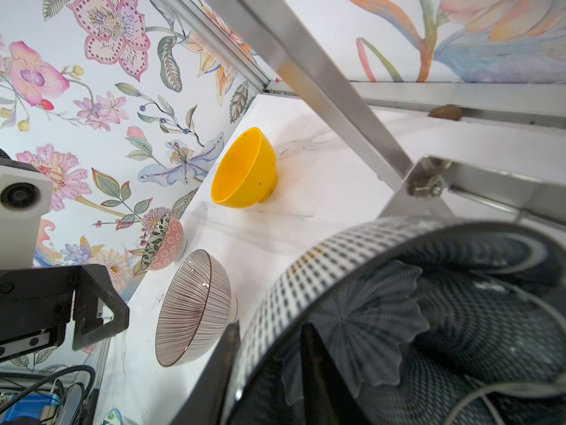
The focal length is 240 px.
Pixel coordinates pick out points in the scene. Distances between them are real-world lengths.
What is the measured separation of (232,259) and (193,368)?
0.13 meters

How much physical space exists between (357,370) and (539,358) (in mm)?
62

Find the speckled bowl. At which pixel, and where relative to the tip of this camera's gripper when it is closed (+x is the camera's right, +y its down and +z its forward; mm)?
(304, 290), offset (12, -30, -43)

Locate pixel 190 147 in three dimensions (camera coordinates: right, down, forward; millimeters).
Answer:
(-247, -163, 606)

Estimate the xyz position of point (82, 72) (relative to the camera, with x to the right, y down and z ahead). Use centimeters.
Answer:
(-41.8, -27.4, 45.6)

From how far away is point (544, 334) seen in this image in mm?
82

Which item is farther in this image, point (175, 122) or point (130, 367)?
point (175, 122)

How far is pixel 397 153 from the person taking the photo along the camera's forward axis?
112mm

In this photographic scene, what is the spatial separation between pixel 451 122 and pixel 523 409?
17.1 centimetres

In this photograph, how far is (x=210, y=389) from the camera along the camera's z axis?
62 mm

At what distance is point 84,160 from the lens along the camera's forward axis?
522 mm

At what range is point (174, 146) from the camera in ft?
1.93

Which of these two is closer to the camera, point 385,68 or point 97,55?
point 385,68

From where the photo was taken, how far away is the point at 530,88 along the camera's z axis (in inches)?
7.04

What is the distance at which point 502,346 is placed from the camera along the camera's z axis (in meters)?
0.09

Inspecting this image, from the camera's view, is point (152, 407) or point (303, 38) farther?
point (152, 407)

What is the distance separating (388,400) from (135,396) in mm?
443

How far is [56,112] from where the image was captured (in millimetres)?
465
